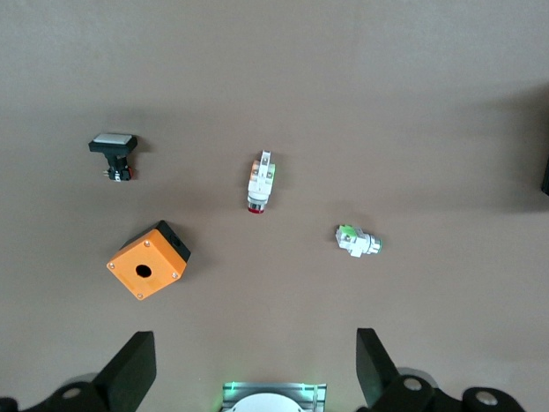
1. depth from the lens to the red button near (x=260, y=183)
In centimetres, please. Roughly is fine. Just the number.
45
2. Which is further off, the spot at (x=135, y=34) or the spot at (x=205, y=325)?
spot at (x=205, y=325)
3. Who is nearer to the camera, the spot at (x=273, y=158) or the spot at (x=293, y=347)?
spot at (x=273, y=158)
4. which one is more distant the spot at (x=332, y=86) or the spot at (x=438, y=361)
spot at (x=438, y=361)
